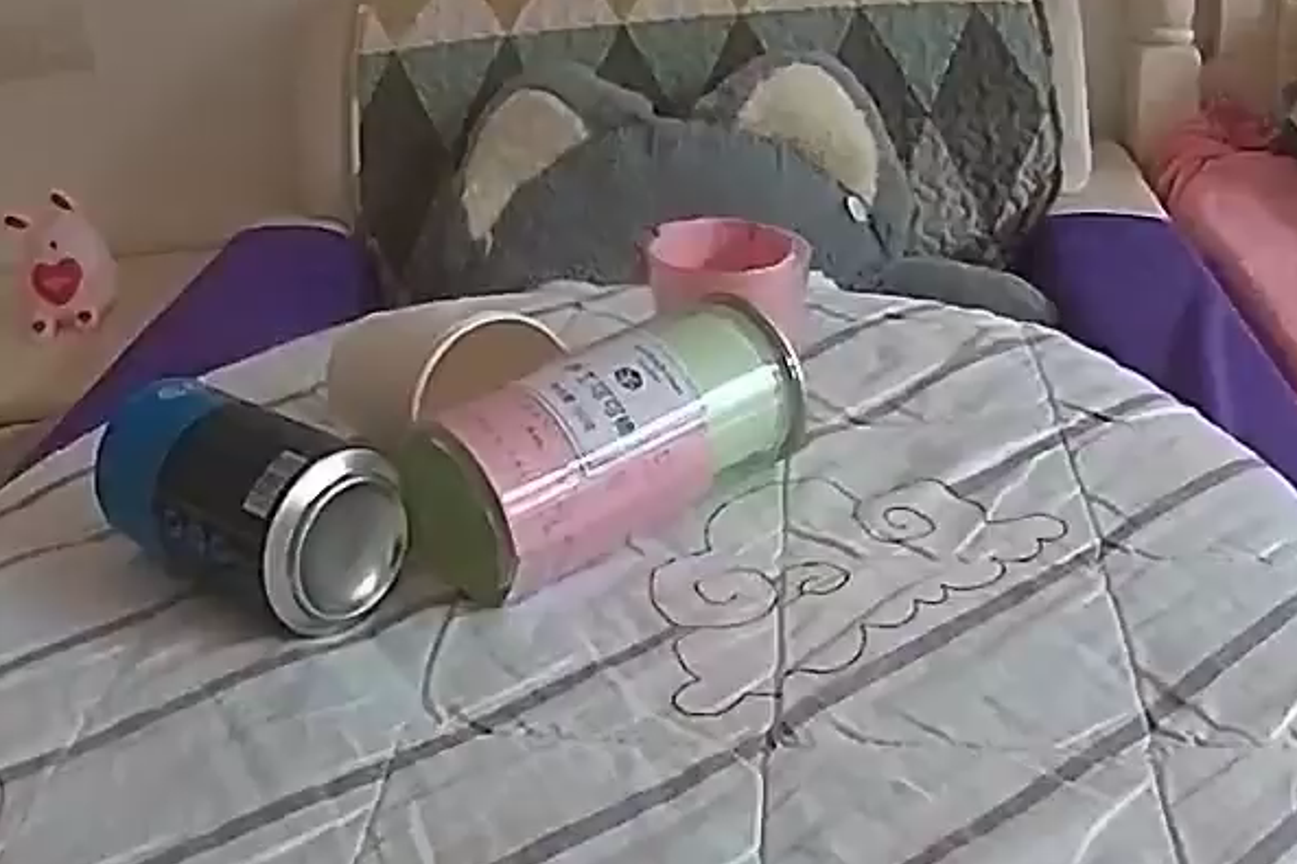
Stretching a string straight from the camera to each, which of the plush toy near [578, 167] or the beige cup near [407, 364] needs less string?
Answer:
the beige cup
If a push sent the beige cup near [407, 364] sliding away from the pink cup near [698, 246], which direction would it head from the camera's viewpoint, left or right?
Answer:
left
